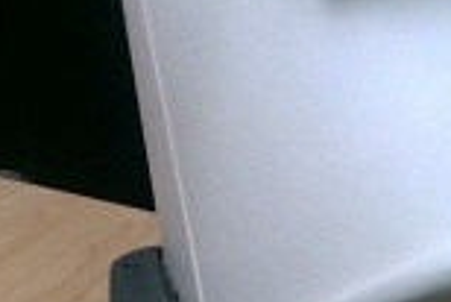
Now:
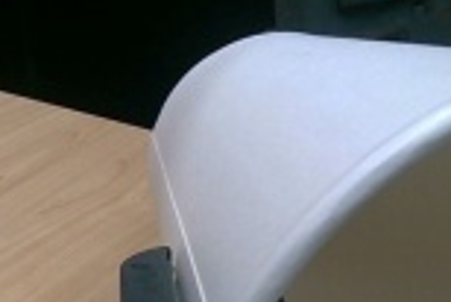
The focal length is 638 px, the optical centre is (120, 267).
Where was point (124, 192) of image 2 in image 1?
[92, 286]
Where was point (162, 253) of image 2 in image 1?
on the gripper
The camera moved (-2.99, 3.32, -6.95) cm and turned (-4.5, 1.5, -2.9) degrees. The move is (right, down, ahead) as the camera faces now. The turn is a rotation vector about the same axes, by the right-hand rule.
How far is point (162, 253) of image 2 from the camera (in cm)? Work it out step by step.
Match in image 1: it moves with the camera, so can't triangulate
Depth: about 11.8 cm
